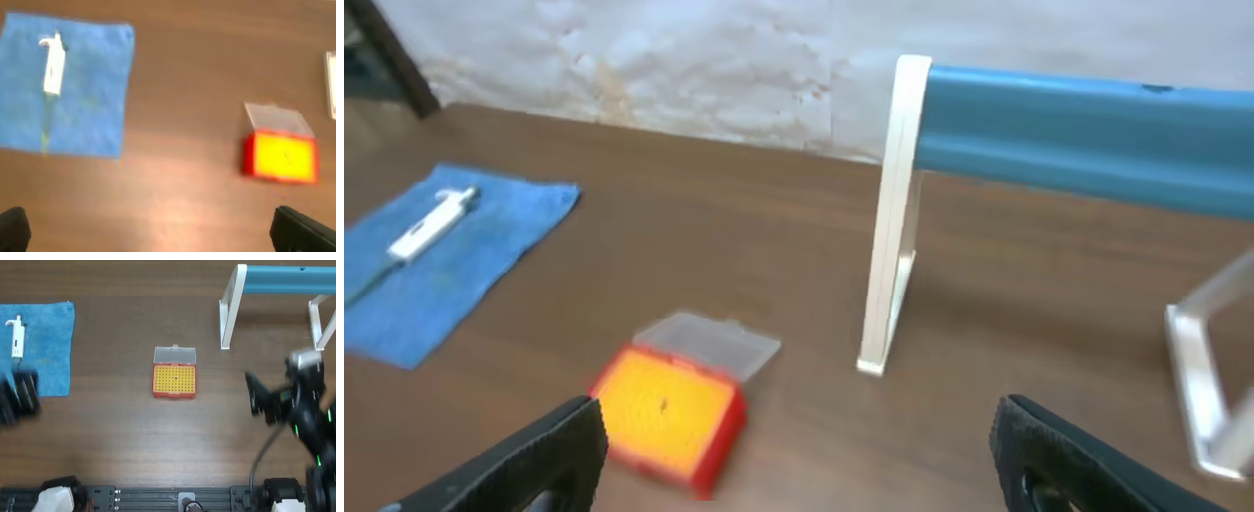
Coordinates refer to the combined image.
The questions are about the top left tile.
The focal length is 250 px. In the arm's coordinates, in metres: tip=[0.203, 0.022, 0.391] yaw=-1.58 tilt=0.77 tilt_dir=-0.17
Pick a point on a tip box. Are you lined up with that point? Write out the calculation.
Tip box: pixel (280, 157)
Spot straight below the gripper: (123, 208)
Gap right in the image ≈ 0.282 m
Gap up in the image ≈ 0.100 m
Image right, in the arm's axes = (cos(yaw), sin(yaw)) = (cos(-1.58), sin(-1.58)) = (-0.009, -1.000)
Image up, in the arm's axes = (-sin(yaw), cos(yaw)) = (1.000, -0.009)
Move = gap right × image right + gap up × image up = 0.282 × (-0.009, -1.000) + 0.100 × (1.000, -0.009) = (0.097, -0.283) m
Goal = tip + move = (0.203, 0.022) + (0.097, -0.283) = (0.300, -0.261) m
Length of the move = √(0.097² + (-0.283)²) = 0.299 m
Lined up (within 0.02 m)? 0.299 ≥ 0.02, so no
